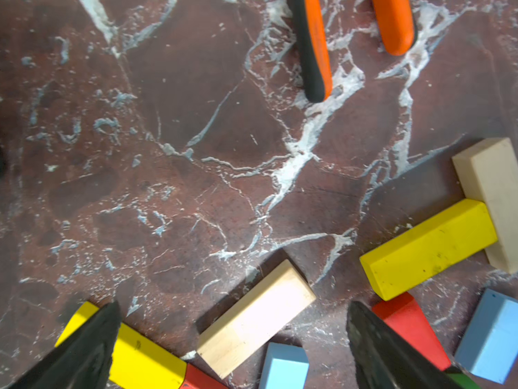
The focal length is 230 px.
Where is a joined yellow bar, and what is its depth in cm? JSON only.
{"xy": [458, 231], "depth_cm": 16.5}
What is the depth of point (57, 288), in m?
0.175
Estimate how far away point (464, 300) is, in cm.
18.7
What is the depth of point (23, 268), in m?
0.172
